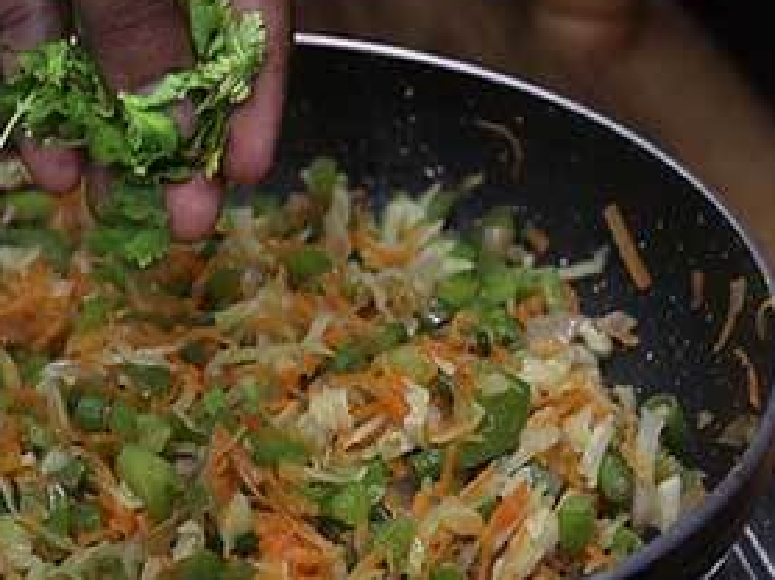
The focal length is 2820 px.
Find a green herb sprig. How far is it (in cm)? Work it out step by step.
Position in the image: (140, 118)
Opposite edges: (1, 143), (263, 23)
Size in the image = sqrt((263 - 1)**2 + (143 - 23)**2) = 288 px
Real size ~ 6.9 cm
Depth = focal length * real size / size in the image = 2820 * 6.9 / 288 = 67.6 cm
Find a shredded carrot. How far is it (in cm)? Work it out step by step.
Position in the image: (628, 246)
Opposite edges: (609, 204), (645, 288)
Size in the image = sqrt((645 - 609)**2 + (288 - 204)**2) = 91 px
Real size ~ 2.3 cm
Depth = focal length * real size / size in the image = 2820 * 2.3 / 91 = 71.3 cm
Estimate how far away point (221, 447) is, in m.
0.66
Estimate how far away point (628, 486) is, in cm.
66.3
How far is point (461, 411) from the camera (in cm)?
67.1
